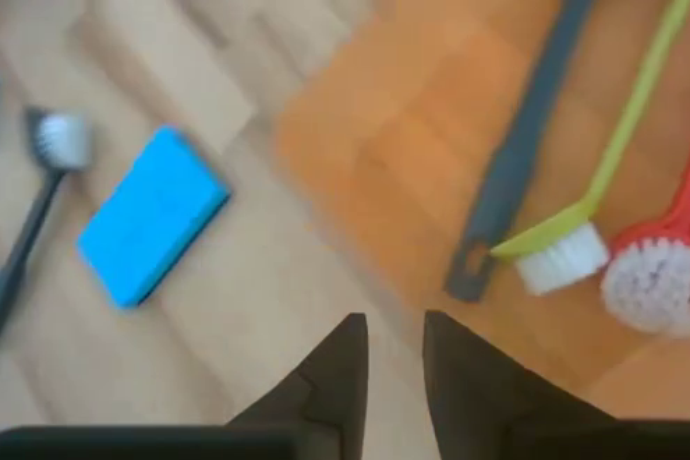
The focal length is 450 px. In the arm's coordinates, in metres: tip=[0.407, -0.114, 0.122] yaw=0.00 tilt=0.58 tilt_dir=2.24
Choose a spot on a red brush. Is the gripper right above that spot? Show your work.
Red brush: at (668, 278)
Spot straight below the gripper: (470, 310)
Error right in the image ≈ 0.077 m
Error up in the image ≈ 0.014 m
Image right, in the arm's axes = (cos(yaw), sin(yaw)) = (cos(0.00), sin(0.00)) = (1.000, 0.000)
Image up, in the arm's axes = (-sin(yaw), cos(yaw)) = (0.000, 1.000)
Move = error right × image right + error up × image up = 0.077 × (1.000, 0.000) + 0.014 × (0.000, 1.000) = (0.077, 0.014) m
Target = tip + move = (0.407, -0.114) + (0.077, 0.014) = (0.484, -0.100) m
Distance to move = √(0.077² + 0.014²) = 0.078 m
Lined up (within 0.02 m)? 0.078 ≥ 0.02, so no
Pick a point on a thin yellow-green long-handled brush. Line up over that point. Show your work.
Thin yellow-green long-handled brush: at (559, 251)
Spot straight below the gripper: (470, 310)
Error right in the image ≈ 0.041 m
Error up in the image ≈ 0.025 m
Image right, in the arm's axes = (cos(yaw), sin(yaw)) = (cos(0.00), sin(0.00)) = (1.000, 0.000)
Image up, in the arm's axes = (-sin(yaw), cos(yaw)) = (0.000, 1.000)
Move = error right × image right + error up × image up = 0.041 × (1.000, 0.000) + 0.025 × (0.000, 1.000) = (0.041, 0.025) m
Target = tip + move = (0.407, -0.114) + (0.041, 0.025) = (0.448, -0.089) m
Distance to move = √(0.041² + 0.025²) = 0.048 m
Lined up before moving (within 0.02 m)? 0.048 ≥ 0.02, so no
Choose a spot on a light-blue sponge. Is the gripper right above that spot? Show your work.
Light-blue sponge: at (169, 195)
Spot straight below the gripper: (470, 310)
Error right in the image ≈ -0.177 m
Error up in the image ≈ 0.069 m
Image right, in the arm's axes = (cos(yaw), sin(yaw)) = (cos(0.00), sin(0.00)) = (1.000, 0.000)
Image up, in the arm's axes = (-sin(yaw), cos(yaw)) = (0.000, 1.000)
Move = error right × image right + error up × image up = -0.177 × (1.000, 0.000) + 0.069 × (0.000, 1.000) = (-0.177, 0.069) m
Target = tip + move = (0.407, -0.114) + (-0.177, 0.069) = (0.230, -0.045) m
Distance to move = √((-0.177)² + 0.069²) = 0.190 m
Lined up (within 0.02 m)? 0.190 ≥ 0.02, so no
